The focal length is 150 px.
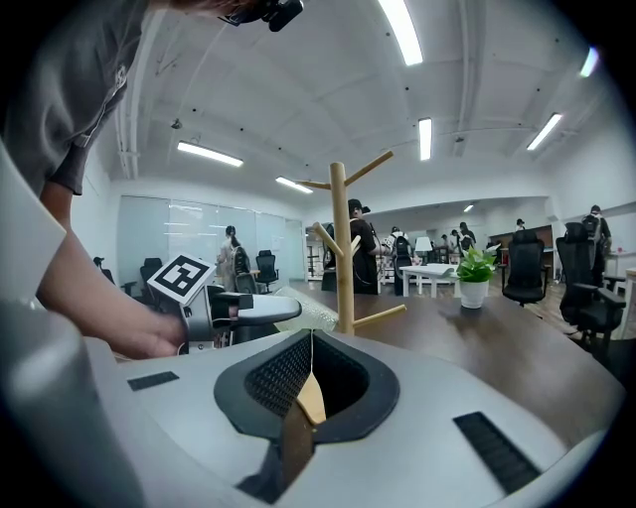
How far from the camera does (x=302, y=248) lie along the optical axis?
563.2cm

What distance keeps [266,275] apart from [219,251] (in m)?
1.289

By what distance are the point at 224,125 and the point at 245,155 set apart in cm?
97.7

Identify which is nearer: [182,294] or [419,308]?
[182,294]

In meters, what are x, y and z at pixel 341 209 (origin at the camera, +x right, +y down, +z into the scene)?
(0.033, -0.055, 0.179)

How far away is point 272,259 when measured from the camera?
12.457 ft

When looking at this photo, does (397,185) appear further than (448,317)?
Yes

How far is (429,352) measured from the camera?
249 mm

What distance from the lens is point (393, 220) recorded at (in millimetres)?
5134

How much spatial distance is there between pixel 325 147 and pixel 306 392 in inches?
170.26

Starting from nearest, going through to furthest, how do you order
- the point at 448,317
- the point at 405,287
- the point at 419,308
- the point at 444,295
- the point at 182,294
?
the point at 182,294 < the point at 448,317 < the point at 419,308 < the point at 405,287 < the point at 444,295

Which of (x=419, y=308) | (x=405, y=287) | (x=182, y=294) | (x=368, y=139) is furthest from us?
(x=368, y=139)

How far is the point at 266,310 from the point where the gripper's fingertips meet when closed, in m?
0.077

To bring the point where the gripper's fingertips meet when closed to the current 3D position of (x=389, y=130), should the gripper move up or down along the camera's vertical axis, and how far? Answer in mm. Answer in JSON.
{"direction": "up", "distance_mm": 2853}

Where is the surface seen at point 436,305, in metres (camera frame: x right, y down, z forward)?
(0.498, 0.208, 0.498)

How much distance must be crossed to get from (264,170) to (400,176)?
4005mm

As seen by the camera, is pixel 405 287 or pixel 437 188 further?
pixel 437 188

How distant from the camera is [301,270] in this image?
5.558 metres

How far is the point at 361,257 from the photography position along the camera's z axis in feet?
4.314

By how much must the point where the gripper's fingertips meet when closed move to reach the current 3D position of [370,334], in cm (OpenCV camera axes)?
(16.2, 17.2, 27.0)

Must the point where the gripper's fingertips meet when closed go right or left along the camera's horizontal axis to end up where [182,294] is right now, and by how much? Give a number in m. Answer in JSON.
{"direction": "left", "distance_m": 0.137}

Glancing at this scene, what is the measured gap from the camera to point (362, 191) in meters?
4.514

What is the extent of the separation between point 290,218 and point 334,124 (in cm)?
324.0

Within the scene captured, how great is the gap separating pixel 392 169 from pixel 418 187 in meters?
0.954

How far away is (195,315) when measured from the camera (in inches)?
4.96

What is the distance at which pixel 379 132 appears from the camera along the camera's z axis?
2.716 m

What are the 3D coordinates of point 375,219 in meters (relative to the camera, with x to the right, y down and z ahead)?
(2.315, -1.333, 5.456)
